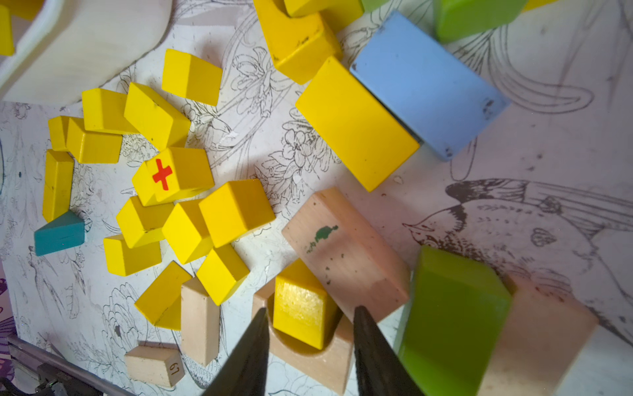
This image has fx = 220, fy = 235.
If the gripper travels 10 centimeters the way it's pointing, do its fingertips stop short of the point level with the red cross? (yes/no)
no
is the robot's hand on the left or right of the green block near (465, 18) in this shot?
left
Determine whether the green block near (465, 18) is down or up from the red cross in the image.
up
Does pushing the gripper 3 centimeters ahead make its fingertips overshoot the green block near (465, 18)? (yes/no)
no
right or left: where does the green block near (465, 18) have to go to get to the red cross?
left
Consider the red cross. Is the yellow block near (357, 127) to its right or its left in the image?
right
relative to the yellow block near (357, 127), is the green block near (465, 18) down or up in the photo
up
